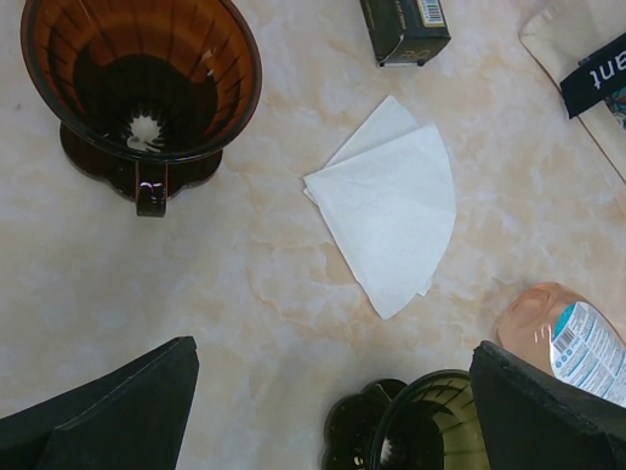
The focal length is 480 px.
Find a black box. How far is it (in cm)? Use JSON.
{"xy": [409, 30], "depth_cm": 33.5}
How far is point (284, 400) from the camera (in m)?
0.307
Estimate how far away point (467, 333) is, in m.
0.370
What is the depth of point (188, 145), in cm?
27.6
